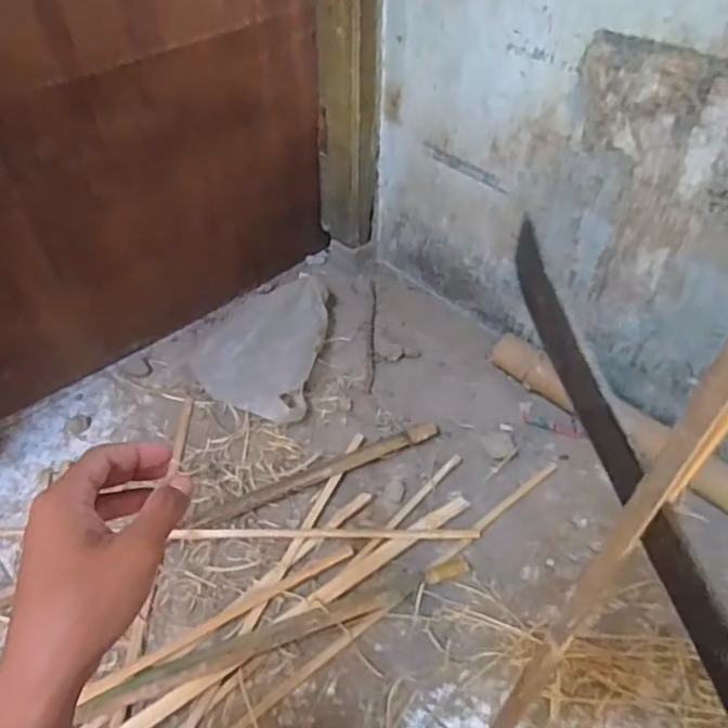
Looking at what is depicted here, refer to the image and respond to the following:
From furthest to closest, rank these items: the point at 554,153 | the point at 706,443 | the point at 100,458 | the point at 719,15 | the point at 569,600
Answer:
the point at 554,153 > the point at 569,600 > the point at 719,15 > the point at 100,458 > the point at 706,443

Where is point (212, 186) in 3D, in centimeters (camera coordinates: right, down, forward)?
(-26.3, -30.8, 116.6)

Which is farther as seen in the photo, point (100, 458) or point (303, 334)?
point (303, 334)

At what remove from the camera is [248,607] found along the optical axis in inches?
35.40

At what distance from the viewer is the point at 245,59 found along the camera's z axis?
1.104 meters

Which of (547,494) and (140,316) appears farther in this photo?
(140,316)

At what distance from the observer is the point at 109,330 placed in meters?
1.143

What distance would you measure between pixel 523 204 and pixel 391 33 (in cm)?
36.3

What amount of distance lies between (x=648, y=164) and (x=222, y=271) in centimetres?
76.0

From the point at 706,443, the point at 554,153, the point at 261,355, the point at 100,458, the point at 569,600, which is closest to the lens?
the point at 706,443

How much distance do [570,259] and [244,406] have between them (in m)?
0.580

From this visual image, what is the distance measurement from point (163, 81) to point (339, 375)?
0.552 m

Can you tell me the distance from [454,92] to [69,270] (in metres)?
0.672

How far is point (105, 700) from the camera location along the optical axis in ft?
2.651

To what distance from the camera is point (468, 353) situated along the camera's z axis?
1.277 metres

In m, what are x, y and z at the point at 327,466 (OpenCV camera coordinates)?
(-0.057, 0.160, 1.048)

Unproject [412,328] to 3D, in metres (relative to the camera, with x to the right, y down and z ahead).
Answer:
(0.095, -0.069, 1.324)

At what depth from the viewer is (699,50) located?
2.620 feet

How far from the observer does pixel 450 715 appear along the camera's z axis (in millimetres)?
810

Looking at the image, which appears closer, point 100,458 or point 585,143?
point 100,458

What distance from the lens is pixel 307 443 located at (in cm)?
108.9

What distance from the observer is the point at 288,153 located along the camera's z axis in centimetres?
125.7

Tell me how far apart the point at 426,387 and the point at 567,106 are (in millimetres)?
503
